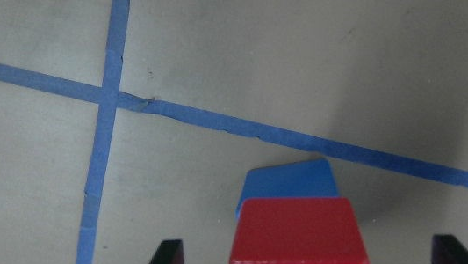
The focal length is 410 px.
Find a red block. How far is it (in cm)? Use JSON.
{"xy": [299, 256], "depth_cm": 14.1}
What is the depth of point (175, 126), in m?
0.234
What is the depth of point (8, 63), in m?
0.230
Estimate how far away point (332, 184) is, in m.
0.201
